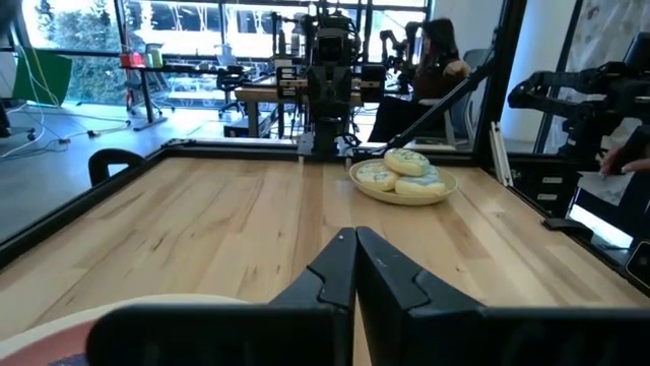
The distance between the lens and point column 336, row 88 is five hundred forty-one millimetres.
Point column 109, row 107 and point column 593, row 21 sit about five thousand one hundred seventy millimetres from each other.
Of point column 593, row 21 and point column 109, row 107, the more remote from the camera is point column 109, row 107.
The camera is separated from point column 337, row 307 by fifty-seven millimetres.
Point column 497, row 39 appears at a camera distance of six hundred sixty-four millimetres.
A string stretched from point column 337, row 307 to point column 523, row 281 would measure four hundred nine millimetres.
